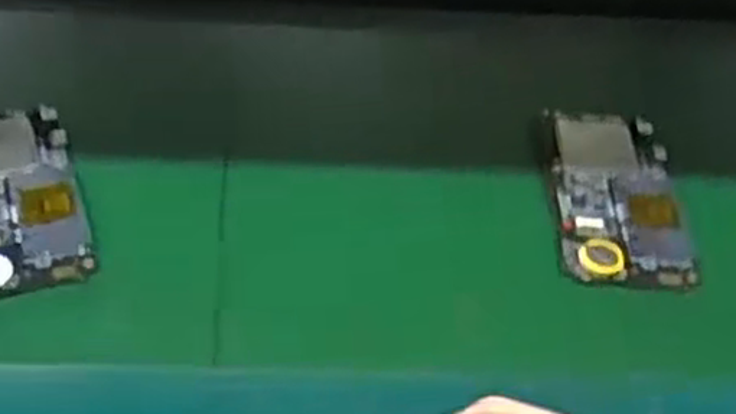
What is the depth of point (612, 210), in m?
0.522
